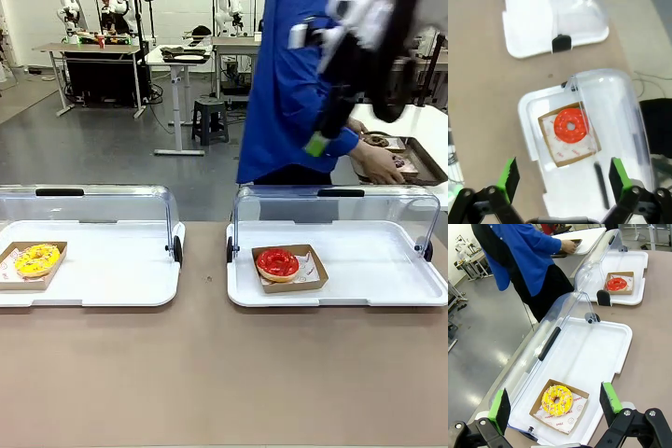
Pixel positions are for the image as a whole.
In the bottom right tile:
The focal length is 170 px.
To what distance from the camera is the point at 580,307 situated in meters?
0.566

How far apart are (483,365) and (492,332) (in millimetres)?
608

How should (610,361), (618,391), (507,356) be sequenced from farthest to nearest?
1. (507,356)
2. (610,361)
3. (618,391)

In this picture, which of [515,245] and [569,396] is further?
[515,245]

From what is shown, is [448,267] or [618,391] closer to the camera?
[618,391]

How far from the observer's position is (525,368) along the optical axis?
36.7cm

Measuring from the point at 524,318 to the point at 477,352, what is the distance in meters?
0.885

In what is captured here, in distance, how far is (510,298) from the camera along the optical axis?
116.62 inches

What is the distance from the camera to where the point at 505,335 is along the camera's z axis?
2335mm

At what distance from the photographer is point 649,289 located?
2.135ft

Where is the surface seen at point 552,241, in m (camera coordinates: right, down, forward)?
(-0.030, -0.450, 0.718)

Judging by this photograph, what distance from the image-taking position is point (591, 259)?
600 millimetres

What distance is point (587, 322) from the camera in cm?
60.1

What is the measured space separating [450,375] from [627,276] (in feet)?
8.803

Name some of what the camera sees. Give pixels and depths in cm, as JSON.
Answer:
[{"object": "yellow donut", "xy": [557, 399], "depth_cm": 47.2}]

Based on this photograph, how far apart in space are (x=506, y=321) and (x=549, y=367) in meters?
2.128

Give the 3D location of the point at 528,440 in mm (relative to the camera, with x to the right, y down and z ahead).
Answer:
(-89, 318, 437)

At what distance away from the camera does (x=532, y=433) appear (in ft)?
1.402
